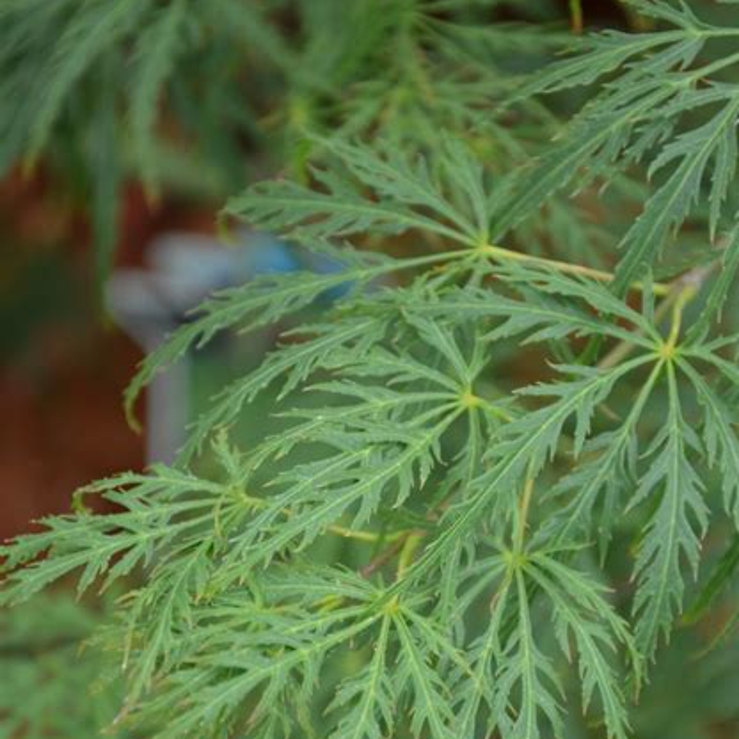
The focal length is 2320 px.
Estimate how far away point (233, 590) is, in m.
0.410
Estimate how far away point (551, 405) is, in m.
0.414
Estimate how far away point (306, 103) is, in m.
0.577
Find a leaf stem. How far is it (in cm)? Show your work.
Position in the image: (569, 267)
Opposite edges: (484, 247), (668, 290)
Span in the image = √((668 - 484)² + (290 - 247)²) = 189 px
True span ≈ 3.6 cm
Depth = focal length × true span / span in the image = 2320 × 3.6 / 189 = 44.2 cm
